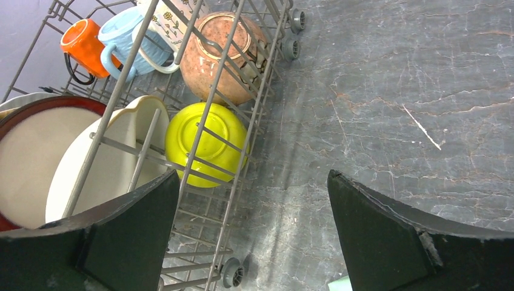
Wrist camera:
Would telling the robot to swing its gripper leftward in the camera frame send it away from it or toward it, with respect to the white patterned mug at (166, 24)?
Toward it

If I pad the canvas so the white patterned mug at (166, 24) ends up centred, which side needs no padding, right or left?
Right

Suppose the picture is shown in a mirror. Does the smooth light-blue mug at (114, 34) then appear on the left?
No

Which side of the smooth light-blue mug at (114, 34) do I nudge, right or left, so it ends up farther from the middle of the image?
Right

